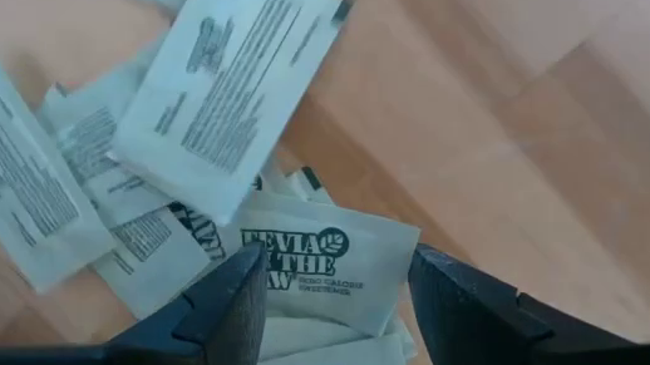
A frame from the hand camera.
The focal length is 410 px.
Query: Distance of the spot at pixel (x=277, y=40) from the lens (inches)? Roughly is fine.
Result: 4
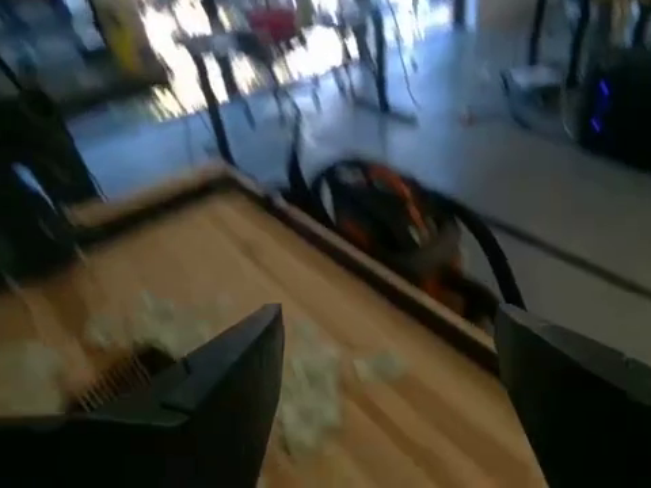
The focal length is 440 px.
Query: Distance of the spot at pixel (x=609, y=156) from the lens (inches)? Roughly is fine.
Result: 114
